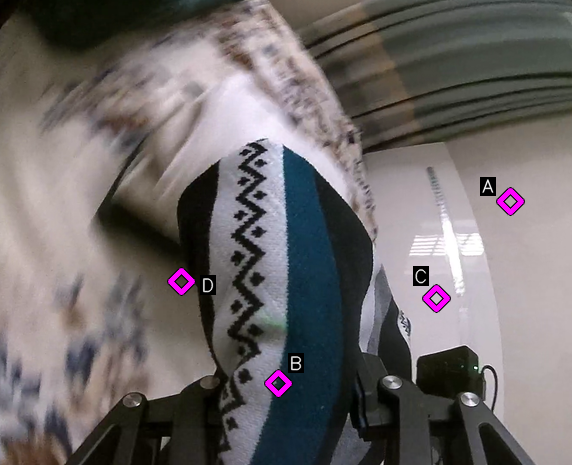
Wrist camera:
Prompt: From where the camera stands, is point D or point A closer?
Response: point D

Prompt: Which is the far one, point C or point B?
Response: point C

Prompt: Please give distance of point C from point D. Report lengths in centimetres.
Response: 80.5 centimeters

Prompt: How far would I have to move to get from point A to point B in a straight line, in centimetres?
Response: 123.4 centimeters

